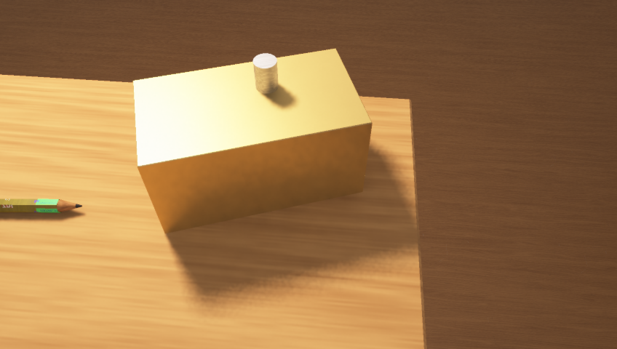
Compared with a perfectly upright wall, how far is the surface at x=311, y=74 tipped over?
90 degrees.

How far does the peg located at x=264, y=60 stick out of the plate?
2.1 centimetres.

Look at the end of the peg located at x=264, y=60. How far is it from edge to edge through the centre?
1.5 centimetres.

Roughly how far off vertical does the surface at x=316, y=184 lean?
0 degrees.

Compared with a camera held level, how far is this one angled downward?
50 degrees.

